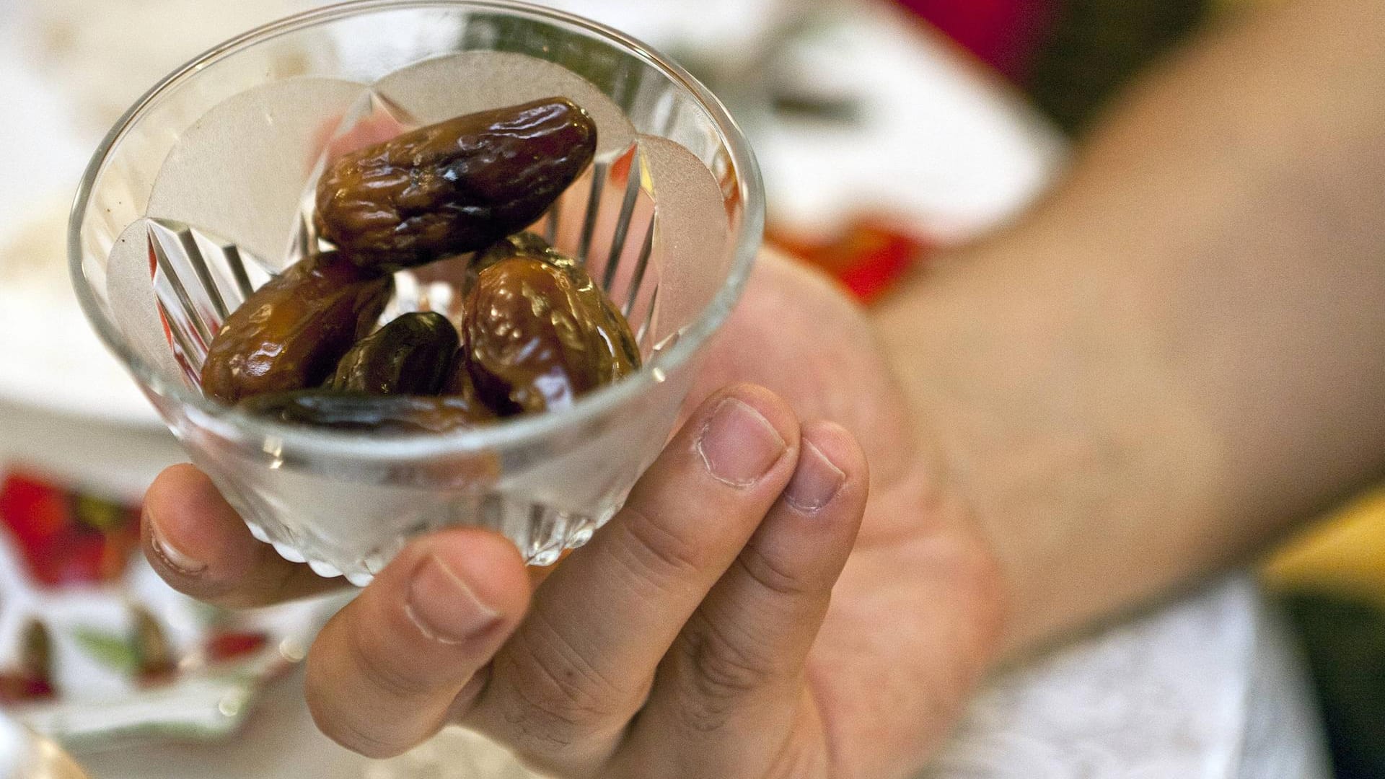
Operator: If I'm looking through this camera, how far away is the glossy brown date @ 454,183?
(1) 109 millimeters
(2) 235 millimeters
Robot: 2
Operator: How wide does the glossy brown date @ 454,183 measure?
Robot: 17 millimeters
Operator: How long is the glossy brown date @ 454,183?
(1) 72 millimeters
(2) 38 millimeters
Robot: 2
